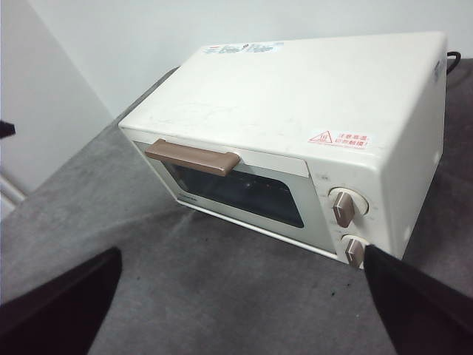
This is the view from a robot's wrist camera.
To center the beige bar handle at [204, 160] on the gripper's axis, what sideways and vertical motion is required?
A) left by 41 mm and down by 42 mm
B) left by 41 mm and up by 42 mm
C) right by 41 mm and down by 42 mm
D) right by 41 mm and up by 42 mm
A) left by 41 mm and down by 42 mm
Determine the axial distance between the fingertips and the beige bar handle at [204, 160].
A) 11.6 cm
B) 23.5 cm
B) 23.5 cm
